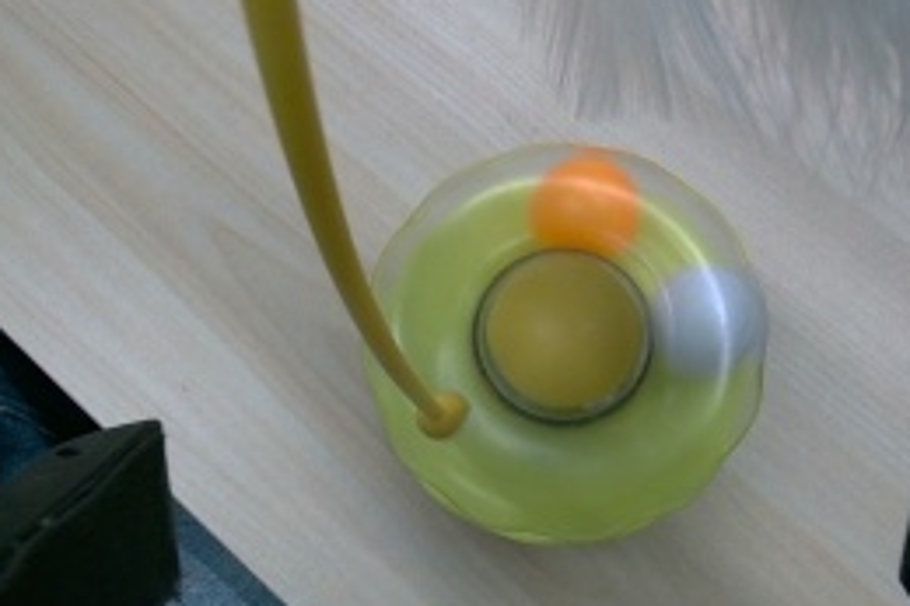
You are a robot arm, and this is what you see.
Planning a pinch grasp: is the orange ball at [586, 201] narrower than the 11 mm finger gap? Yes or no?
No
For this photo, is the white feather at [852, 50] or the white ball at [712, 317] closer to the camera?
The white ball
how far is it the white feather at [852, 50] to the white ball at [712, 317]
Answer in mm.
~118 mm
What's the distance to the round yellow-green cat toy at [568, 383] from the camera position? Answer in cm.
~15.6 cm
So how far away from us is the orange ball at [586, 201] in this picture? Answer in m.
~0.161 m
